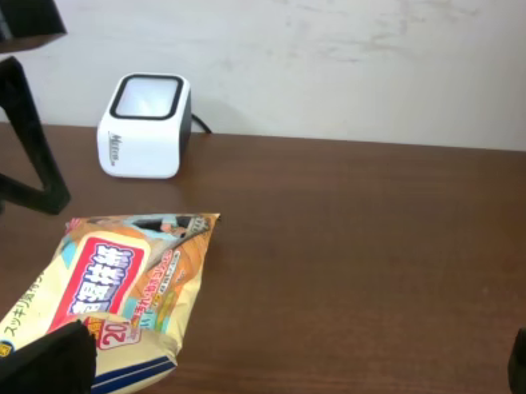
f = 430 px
Is the white barcode scanner right of the gripper or left of it?
=> left
85 cm forward along the gripper axis — would that still leave it short of the white barcode scanner? (yes/no)
=> no
